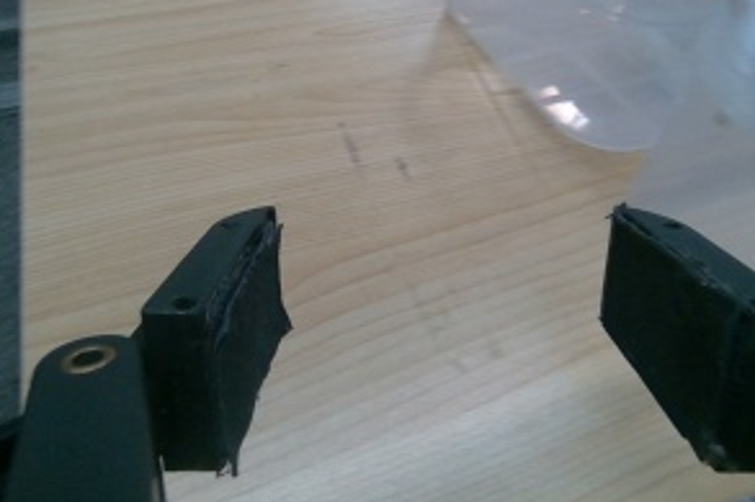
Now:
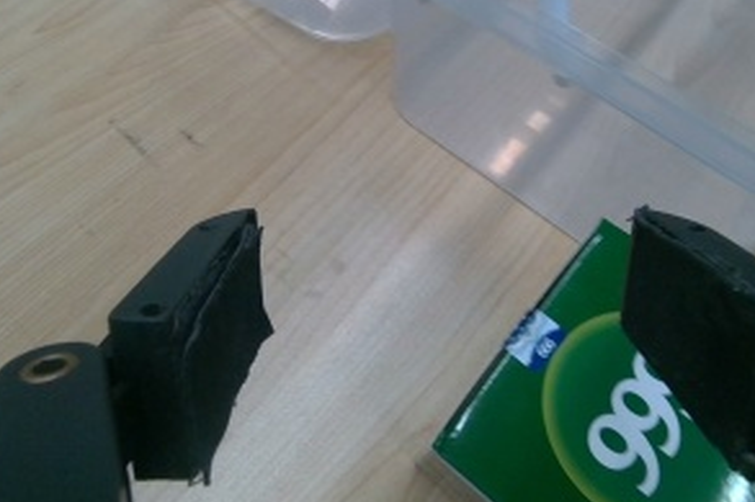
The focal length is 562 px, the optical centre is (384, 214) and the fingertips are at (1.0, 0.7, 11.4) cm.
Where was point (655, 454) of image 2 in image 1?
out of view
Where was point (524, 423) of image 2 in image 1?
out of view
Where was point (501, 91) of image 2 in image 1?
out of view
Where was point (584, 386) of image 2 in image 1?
out of view
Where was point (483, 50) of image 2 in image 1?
out of view
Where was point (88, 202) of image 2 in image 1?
[289, 180]
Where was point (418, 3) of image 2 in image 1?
[713, 124]
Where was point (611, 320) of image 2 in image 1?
out of view
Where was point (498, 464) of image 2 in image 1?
out of view
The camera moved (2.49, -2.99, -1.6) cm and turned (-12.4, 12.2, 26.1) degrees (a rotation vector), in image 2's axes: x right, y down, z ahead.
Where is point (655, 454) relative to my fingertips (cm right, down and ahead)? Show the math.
In image 1: out of view, so can't triangulate
Estimated depth ≈ 13.9 cm
Right of the camera = (x - centre x) · depth / focal length = (655 - 384) · 13.9 / 562 = 6.7 cm
Down from the camera = (y - centre y) · depth / focal length = (454 - 214) · 13.9 / 562 = 5.9 cm
From the fingertips = (right, down, depth) - fingertips = (6.7, 5.9, 13.9) - (1.0, 0.7, 11.4) = (5.7, 5.2, 2.5) cm
Would the fingertips close on that exact spot? no
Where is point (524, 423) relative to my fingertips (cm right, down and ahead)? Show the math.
In image 1: out of view, so can't triangulate
Estimated depth ≈ 14.2 cm
Right of the camera = (x - centre x) · depth / focal length = (524 - 384) · 14.2 / 562 = 3.5 cm
Down from the camera = (y - centre y) · depth / focal length = (423 - 214) · 14.2 / 562 = 5.3 cm
From the fingertips = (right, down, depth) - fingertips = (3.5, 5.3, 14.2) - (1.0, 0.7, 11.4) = (2.5, 4.6, 2.8) cm
Would the fingertips close on that exact spot? no
